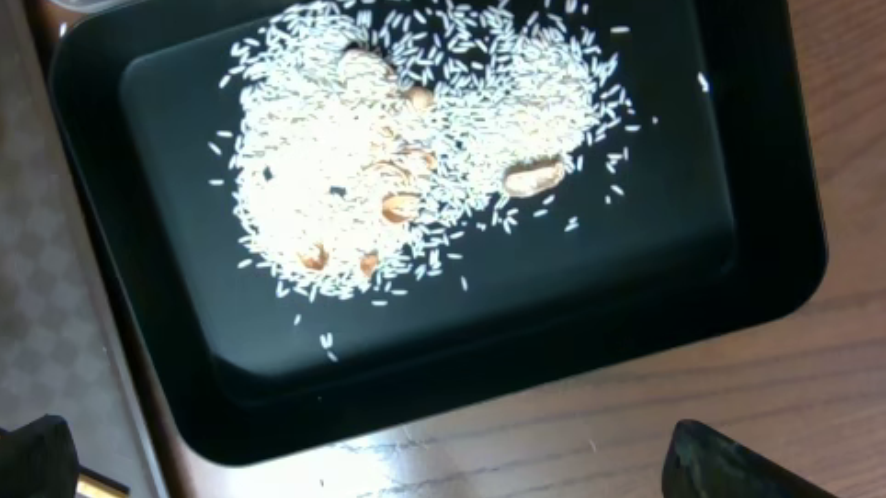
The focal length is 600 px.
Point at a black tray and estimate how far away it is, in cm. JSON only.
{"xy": [692, 261], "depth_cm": 27.3}
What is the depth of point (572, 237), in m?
0.271
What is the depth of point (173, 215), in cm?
26.9
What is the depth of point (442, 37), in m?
0.255
